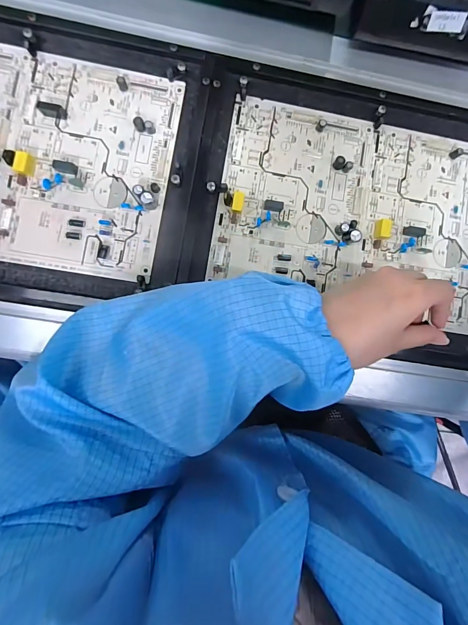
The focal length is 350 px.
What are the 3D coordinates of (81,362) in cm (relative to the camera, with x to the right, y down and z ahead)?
(-11.5, 3.6, 28.7)

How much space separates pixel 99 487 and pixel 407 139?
402 mm

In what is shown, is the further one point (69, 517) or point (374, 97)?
point (374, 97)

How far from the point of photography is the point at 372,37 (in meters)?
0.287

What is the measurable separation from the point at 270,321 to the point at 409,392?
21.3 cm

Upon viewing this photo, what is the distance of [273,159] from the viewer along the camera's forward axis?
0.334 meters

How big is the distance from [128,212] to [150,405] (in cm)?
18.0

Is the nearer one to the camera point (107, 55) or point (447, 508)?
point (447, 508)

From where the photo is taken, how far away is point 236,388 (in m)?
0.245

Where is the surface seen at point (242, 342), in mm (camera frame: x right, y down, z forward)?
(7, 17, 227)

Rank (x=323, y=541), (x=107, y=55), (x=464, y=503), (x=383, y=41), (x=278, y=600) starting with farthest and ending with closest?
(x=107, y=55), (x=383, y=41), (x=464, y=503), (x=323, y=541), (x=278, y=600)

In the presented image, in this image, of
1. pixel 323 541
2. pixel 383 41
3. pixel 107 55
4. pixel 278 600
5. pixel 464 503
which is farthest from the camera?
pixel 107 55

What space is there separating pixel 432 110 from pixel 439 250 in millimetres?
147

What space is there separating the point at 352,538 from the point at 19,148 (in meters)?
0.422

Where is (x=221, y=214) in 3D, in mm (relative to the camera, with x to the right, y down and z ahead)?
(-11, -98, 336)

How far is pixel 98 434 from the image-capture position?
0.884ft

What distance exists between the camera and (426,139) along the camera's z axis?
33.5 cm

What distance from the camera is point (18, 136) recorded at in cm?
32.2

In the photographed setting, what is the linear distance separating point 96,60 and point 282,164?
20.4 cm

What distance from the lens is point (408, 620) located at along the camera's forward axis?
0.607 feet

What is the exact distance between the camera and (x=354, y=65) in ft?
1.043

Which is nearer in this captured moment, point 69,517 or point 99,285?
point 69,517

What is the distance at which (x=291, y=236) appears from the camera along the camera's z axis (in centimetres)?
33.9
